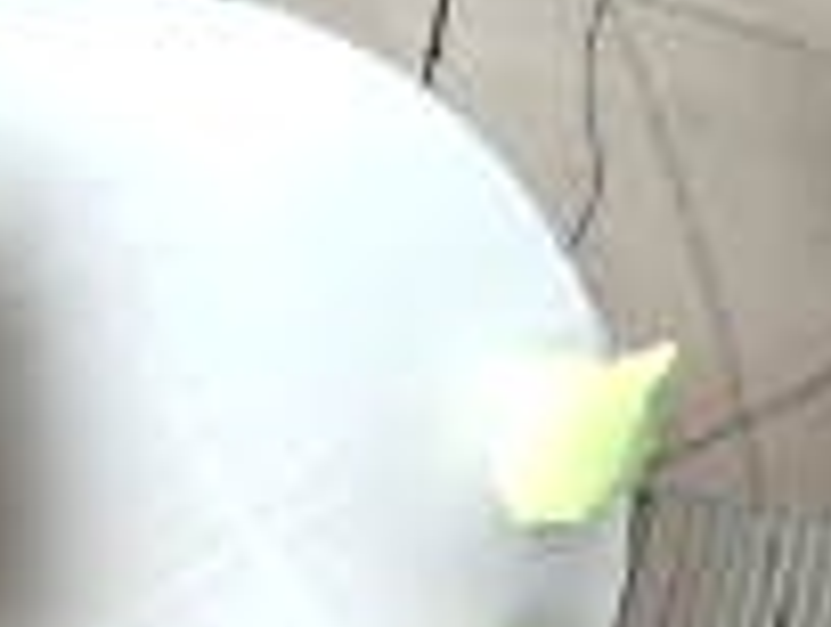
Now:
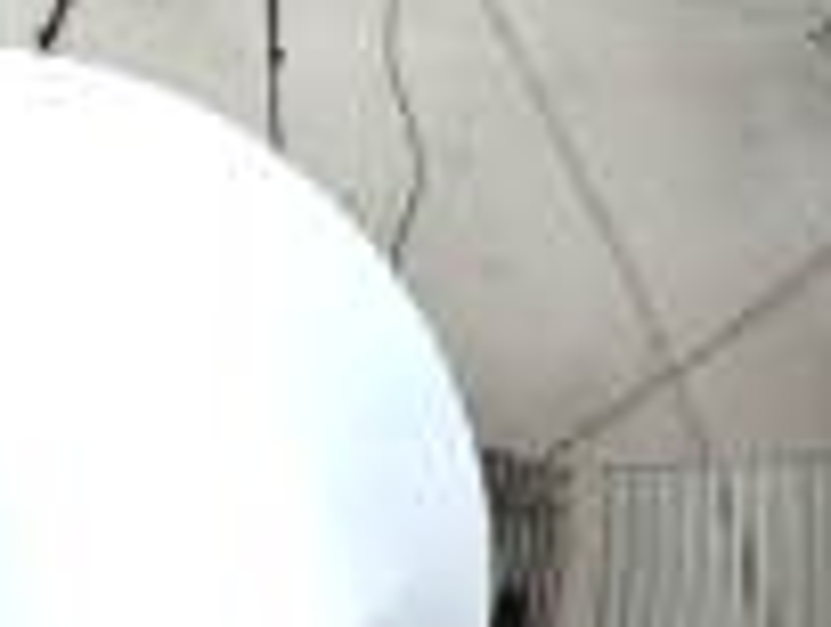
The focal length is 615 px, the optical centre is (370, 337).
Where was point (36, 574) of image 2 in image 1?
[231, 513]
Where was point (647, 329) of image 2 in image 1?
[727, 376]
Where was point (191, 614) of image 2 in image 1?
[367, 572]
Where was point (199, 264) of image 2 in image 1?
[413, 243]
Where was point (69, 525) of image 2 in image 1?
[269, 470]
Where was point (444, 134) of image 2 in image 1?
[563, 151]
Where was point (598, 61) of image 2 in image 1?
[716, 103]
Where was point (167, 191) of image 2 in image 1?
[389, 168]
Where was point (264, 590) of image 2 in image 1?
[434, 558]
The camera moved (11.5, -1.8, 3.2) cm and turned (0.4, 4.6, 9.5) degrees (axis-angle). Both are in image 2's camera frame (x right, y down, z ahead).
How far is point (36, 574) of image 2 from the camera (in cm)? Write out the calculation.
Match in image 1: (231, 513)
Lens distortion: too large to triangulate
Depth by eye ≈ 35.6 cm
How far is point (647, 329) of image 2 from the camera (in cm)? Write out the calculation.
Match in image 1: (727, 376)
Lens distortion: too large to triangulate
Depth by eye ≈ 176.6 cm
